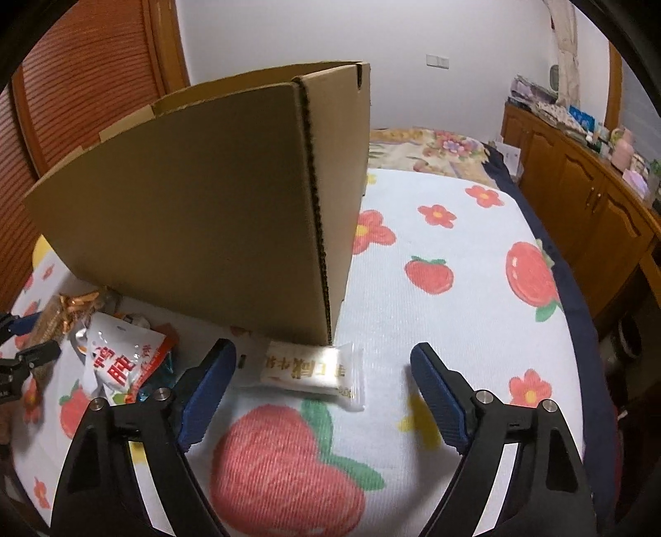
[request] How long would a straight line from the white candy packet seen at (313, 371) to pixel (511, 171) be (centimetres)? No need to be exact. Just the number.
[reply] 191
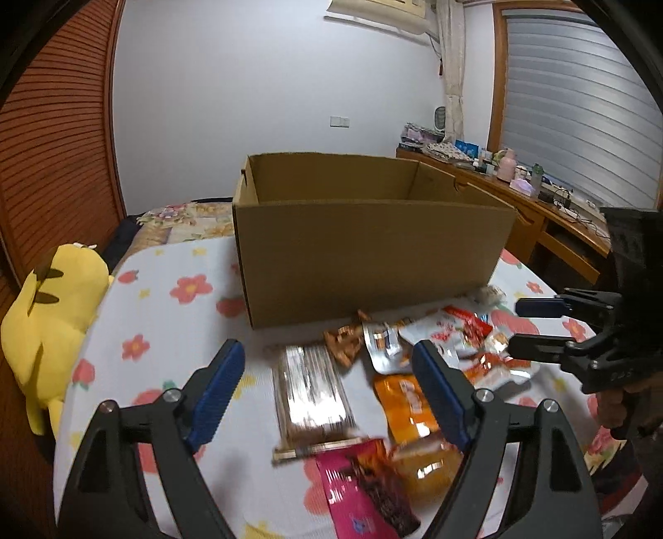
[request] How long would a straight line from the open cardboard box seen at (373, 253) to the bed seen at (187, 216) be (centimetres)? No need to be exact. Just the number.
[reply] 113
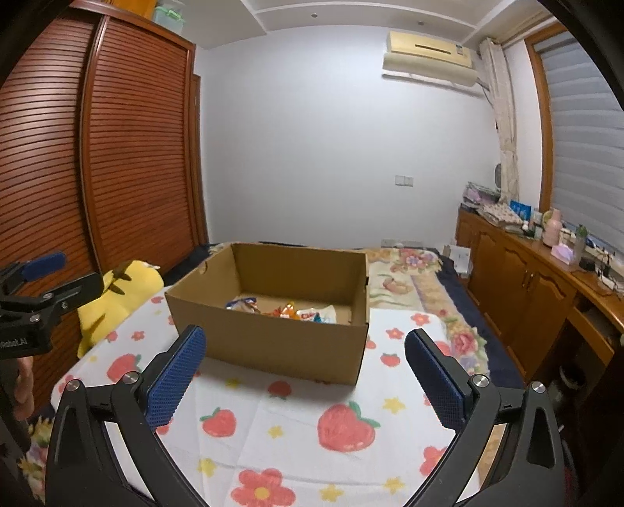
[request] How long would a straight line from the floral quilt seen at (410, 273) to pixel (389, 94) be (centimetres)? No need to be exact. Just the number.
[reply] 158
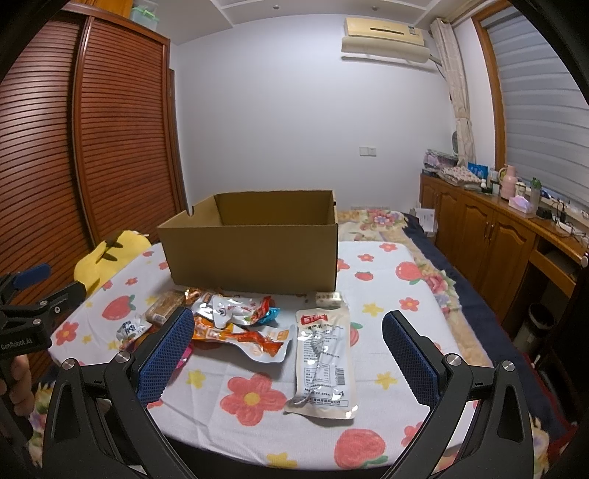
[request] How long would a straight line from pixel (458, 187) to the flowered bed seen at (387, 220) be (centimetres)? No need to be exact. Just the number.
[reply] 71
